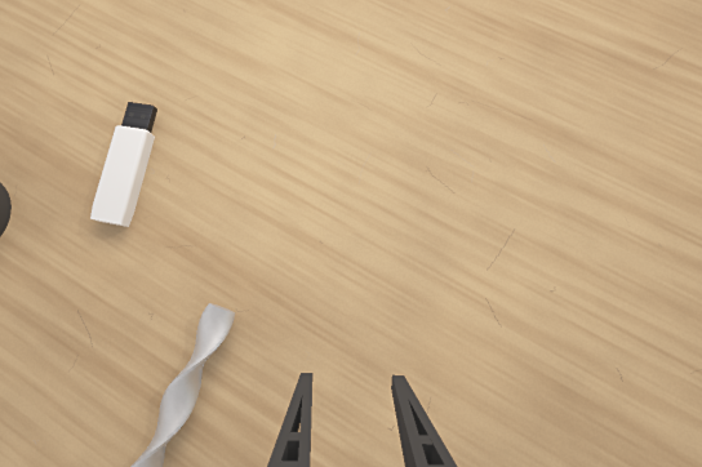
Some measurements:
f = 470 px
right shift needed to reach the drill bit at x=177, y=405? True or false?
false
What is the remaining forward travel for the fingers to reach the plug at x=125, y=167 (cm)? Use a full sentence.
To be level with the plug at x=125, y=167, the gripper must still advance 7.9 cm.
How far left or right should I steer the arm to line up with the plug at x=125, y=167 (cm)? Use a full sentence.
The side offset from the fingertips to the plug at x=125, y=167 works out to 8.9 cm to the left.
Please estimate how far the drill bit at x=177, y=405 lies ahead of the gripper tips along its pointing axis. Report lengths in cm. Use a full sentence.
Projected onto the approach axis, the distance from the fingertips to the drill bit at x=177, y=405 comes to 3.3 cm.
